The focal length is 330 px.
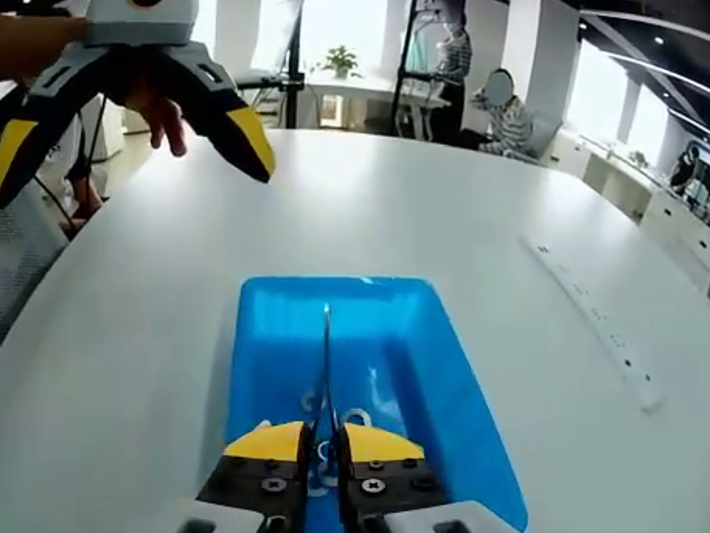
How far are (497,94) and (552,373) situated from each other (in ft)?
6.980

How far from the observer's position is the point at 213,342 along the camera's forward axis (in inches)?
8.25

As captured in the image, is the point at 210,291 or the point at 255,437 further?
the point at 210,291

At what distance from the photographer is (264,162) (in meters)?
0.164

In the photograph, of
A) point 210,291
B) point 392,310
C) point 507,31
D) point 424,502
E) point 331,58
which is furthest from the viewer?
point 507,31

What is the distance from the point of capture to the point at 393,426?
0.585 ft

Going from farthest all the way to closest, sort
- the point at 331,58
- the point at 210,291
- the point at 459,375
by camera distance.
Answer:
the point at 331,58
the point at 210,291
the point at 459,375

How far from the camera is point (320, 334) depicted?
0.722ft

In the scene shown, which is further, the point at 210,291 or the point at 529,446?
the point at 210,291

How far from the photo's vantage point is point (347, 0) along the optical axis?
2948mm

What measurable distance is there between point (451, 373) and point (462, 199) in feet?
1.232

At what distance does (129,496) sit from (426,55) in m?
2.054

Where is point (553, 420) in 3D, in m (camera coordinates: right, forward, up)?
(0.150, 0.191, -0.111)

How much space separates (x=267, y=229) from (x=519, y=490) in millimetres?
318

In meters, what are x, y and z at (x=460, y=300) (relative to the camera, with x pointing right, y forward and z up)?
(0.097, 0.289, -0.031)

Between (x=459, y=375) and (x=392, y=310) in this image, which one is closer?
(x=459, y=375)

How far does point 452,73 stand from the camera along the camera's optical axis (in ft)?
6.158

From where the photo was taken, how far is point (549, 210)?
0.539 metres

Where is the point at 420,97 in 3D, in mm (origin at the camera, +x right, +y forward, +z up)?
(442, 1910, 1101)

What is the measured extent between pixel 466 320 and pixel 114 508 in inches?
11.34

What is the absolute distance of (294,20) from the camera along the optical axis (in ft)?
2.136

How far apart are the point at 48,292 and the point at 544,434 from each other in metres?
0.432

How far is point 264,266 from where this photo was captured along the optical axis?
0.288 metres
